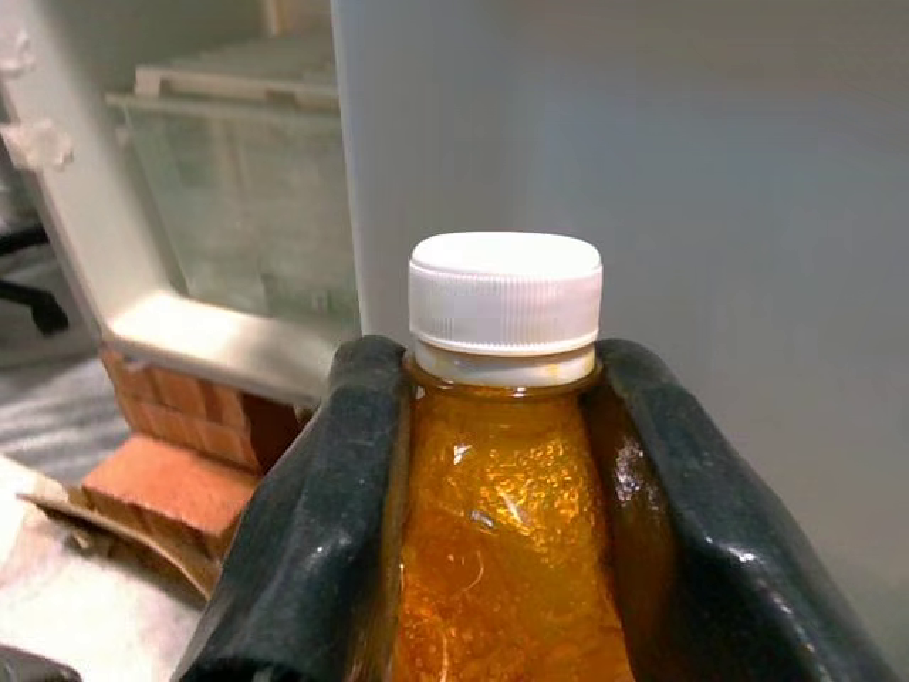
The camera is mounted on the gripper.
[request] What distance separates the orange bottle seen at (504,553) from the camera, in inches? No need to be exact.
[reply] 3 in.
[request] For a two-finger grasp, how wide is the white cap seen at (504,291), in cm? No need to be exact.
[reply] 3 cm.
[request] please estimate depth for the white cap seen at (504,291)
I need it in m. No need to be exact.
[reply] 0.07 m.
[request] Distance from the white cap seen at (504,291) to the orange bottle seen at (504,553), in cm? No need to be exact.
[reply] 3 cm.
